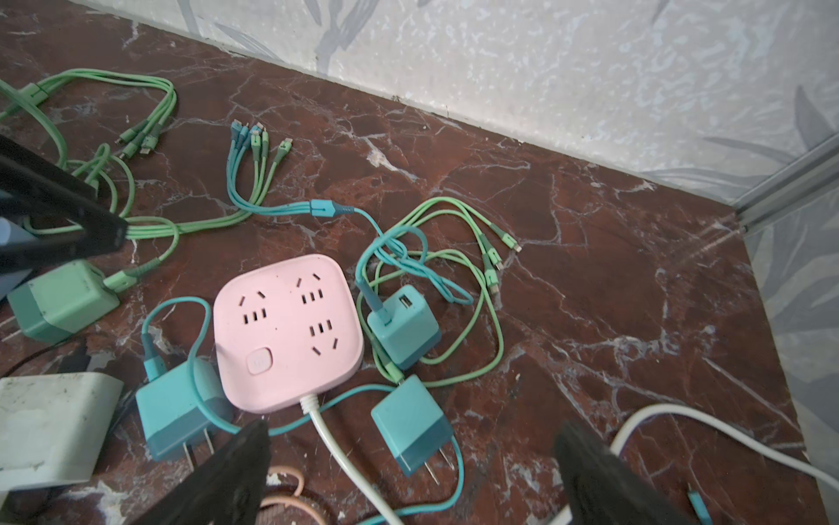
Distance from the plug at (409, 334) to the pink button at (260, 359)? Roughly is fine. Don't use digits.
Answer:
four inches
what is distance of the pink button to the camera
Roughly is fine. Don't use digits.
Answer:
eight inches
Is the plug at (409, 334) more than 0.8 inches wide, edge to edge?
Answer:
yep
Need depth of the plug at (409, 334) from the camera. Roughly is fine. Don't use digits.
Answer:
eight inches
